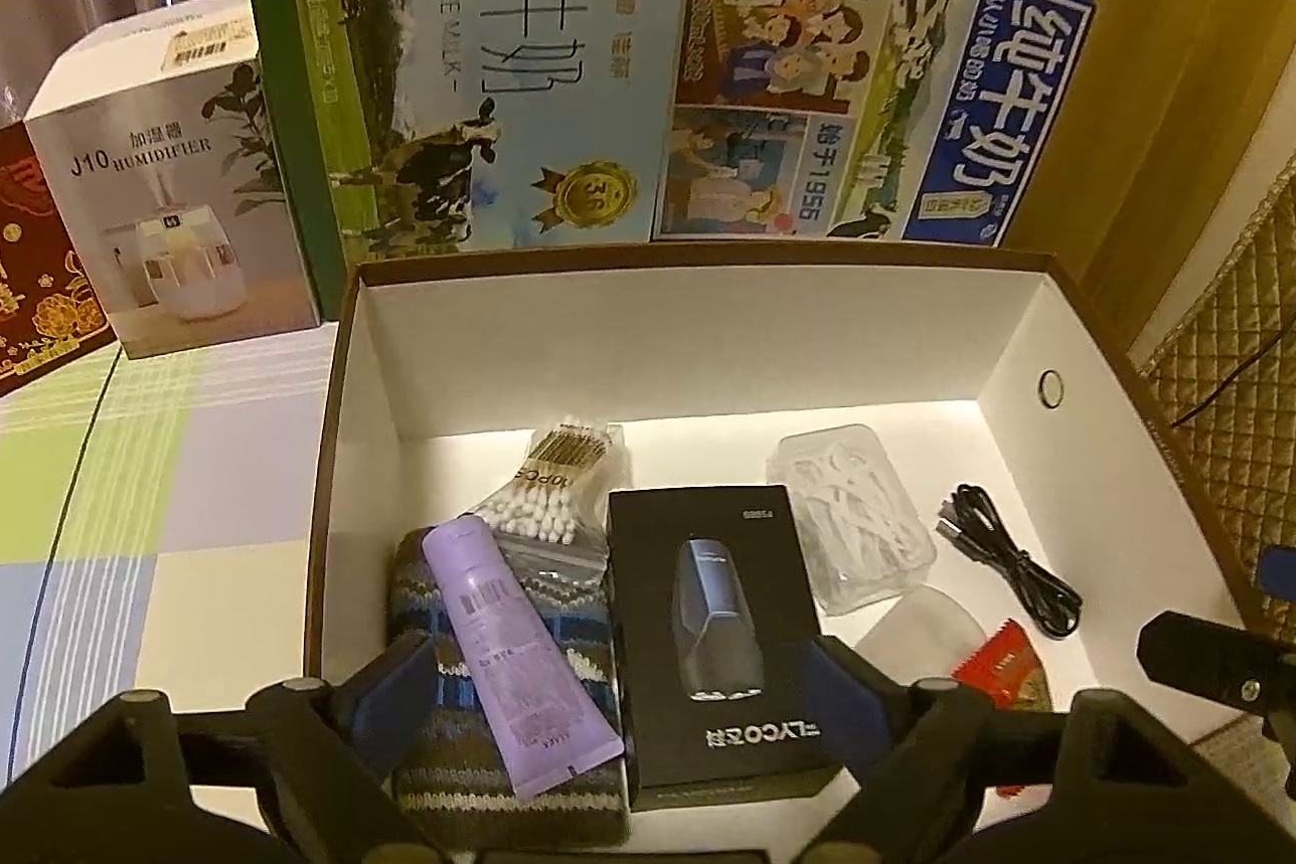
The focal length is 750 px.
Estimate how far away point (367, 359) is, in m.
0.31
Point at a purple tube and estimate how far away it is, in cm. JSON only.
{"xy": [549, 732], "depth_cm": 26.9}
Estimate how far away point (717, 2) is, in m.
0.35
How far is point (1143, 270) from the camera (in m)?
0.75
